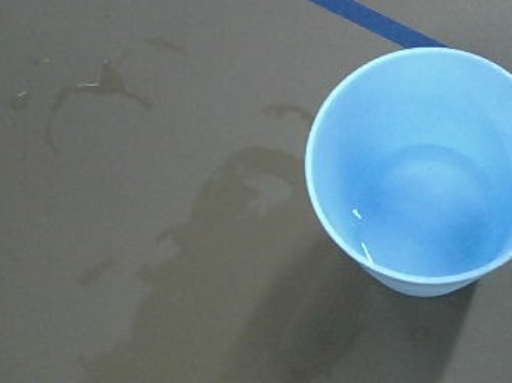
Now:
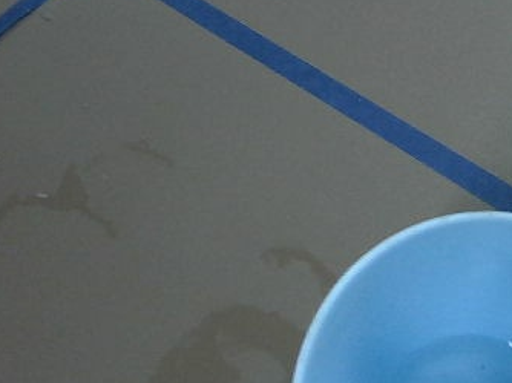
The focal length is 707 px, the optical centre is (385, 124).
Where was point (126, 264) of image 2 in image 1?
[162, 127]
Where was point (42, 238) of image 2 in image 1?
[94, 115]
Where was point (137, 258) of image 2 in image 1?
[169, 122]
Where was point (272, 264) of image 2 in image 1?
[271, 116]
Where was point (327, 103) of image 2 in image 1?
out of view
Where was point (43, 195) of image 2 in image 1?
[89, 84]
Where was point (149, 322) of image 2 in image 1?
[187, 165]
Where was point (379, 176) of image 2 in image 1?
[344, 46]
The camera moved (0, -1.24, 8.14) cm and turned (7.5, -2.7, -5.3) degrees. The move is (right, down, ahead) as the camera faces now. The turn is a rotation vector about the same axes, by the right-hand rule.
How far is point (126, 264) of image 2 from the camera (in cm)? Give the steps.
Same point in image 1: (162, 127)
Lens distortion: small
Corrected for the turn = (162, 127) rotated by (-7.5, 2.7, 5.3) degrees = (193, 200)
Shift in x = 193 - 126 = 67 px
Pixels from centre = 193 - 385 = -192 px
Depth = (focal length * move right - pixels from centre * move ahead) / shift = (707 * 0 - (-192) * 8.14) / 67 = (0 - (-1562.88)) / 67 = 1562.88 / 67 = 23.3 cm
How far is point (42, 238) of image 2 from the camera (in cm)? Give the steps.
Same point in image 1: (94, 115)
Lens distortion: small
Corrected for the turn = (94, 115) rotated by (-7.5, 2.7, 5.3) degrees = (129, 182)
Shift in x = 129 - 42 = 87 px
Pixels from centre = 129 - 385 = -256 px
Depth = (focal length * move right - pixels from centre * move ahead) / shift = (707 * 0 - (-256) * 8.14) / 87 = (0 - (-2083.84)) / 87 = 2083.84 / 87 = 24.0 cm
